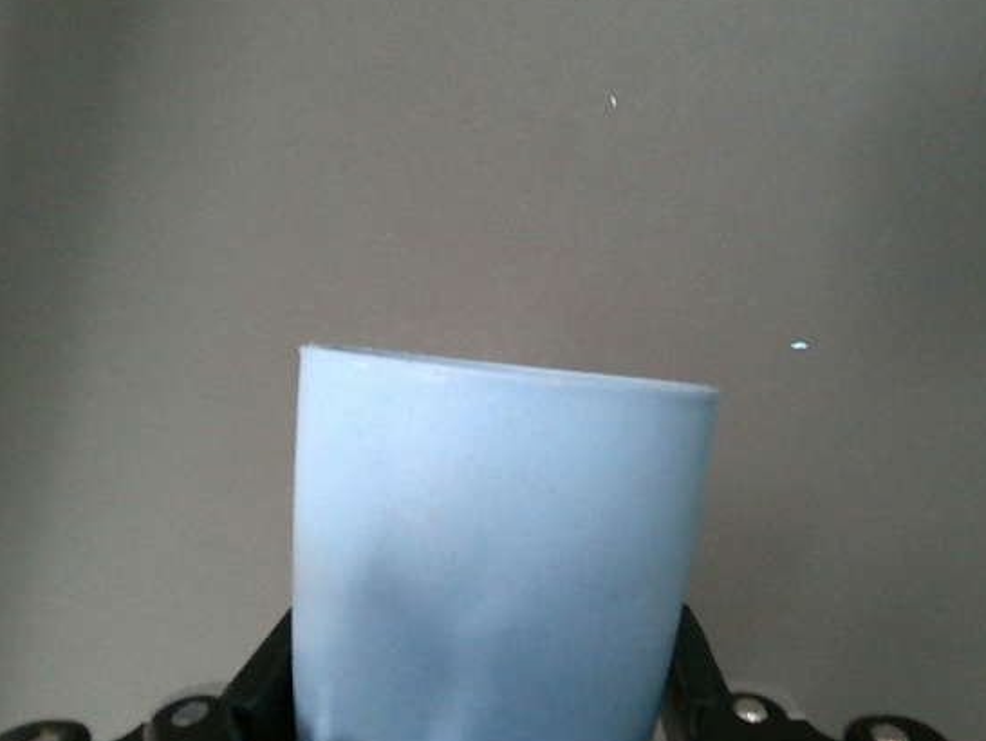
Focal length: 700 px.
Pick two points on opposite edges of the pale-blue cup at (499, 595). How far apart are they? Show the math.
Physical size ≈ 6.4 cm
Endpoints: (293, 584), (679, 606)
Apparent size = √((679 - 293)² + (606 - 584)²) = 387 px
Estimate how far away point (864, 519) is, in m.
0.374
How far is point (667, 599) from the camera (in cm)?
11.0
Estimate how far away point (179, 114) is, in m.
0.433
